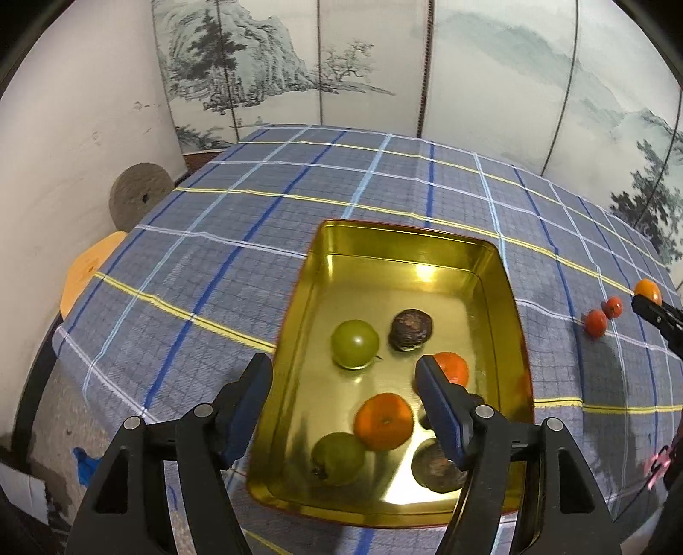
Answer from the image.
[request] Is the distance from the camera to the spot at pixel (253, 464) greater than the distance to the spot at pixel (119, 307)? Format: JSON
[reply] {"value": false}
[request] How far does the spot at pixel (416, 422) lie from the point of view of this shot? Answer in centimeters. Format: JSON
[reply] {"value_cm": 17.3}
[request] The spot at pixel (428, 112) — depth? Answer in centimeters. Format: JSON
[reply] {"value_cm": 70.8}
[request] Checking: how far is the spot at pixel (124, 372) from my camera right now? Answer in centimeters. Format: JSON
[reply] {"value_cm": 18.6}
